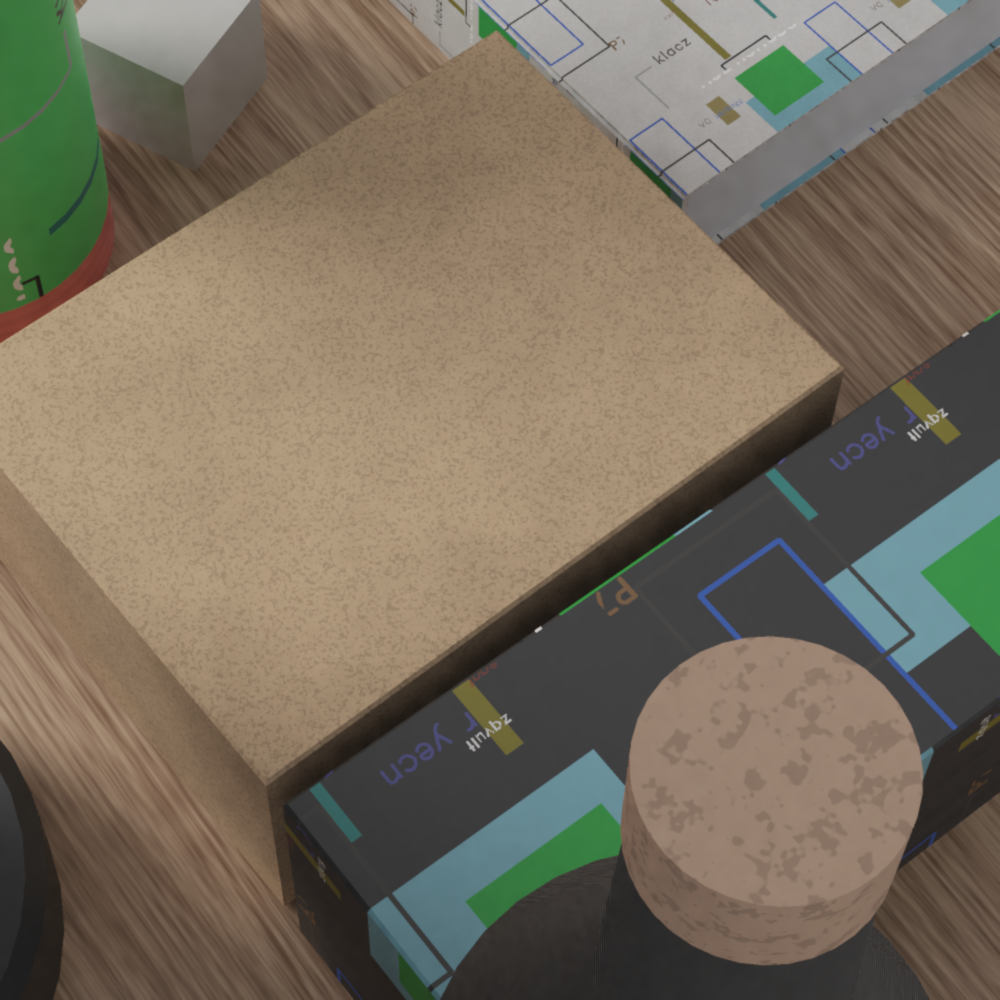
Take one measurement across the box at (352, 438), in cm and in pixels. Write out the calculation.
Real span ≈ 16.6 cm
Edge pixels: (91, 670), (648, 178)
Span in the image = sqrt((648 - 91)^2 + (670 - 178)^2) = 743 px
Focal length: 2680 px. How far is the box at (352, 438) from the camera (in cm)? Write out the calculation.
Depth = focal length * real span / span in the image = 2680 * 16.6 / 743 = 59.9 cm
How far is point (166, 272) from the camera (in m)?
0.584
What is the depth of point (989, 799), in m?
0.597
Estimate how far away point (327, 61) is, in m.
0.698
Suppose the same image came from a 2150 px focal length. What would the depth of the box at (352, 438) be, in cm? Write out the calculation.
Depth = focal length * real span / span in the image = 2150 * 16.6 / 743 = 48.0 cm
